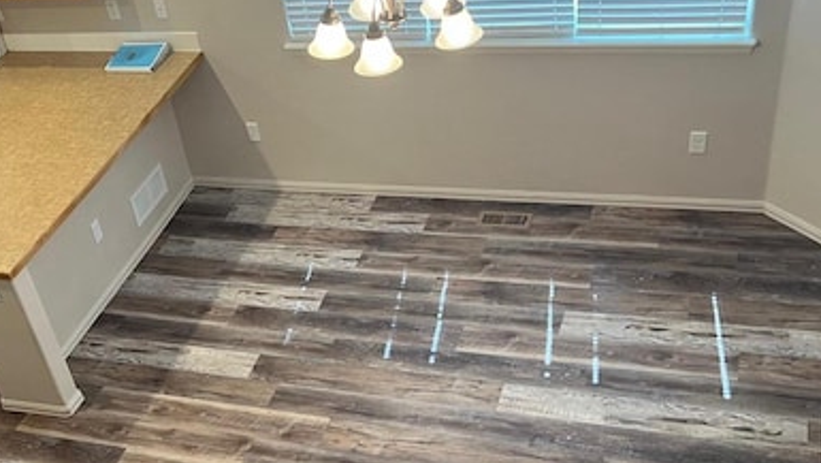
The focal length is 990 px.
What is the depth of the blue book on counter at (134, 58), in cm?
541.0
